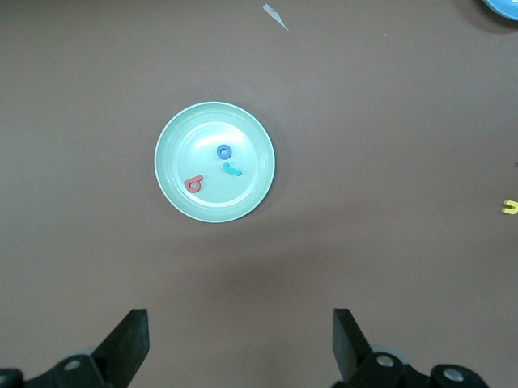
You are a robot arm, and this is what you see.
up-down alignment to the round pale mint-green plate at column 232, row 189, tool frame: 43 mm up
remaining fingertip advance to the round pale mint-green plate at column 232, row 189: 379 mm
lateral correction for the round pale mint-green plate at column 232, row 189: left
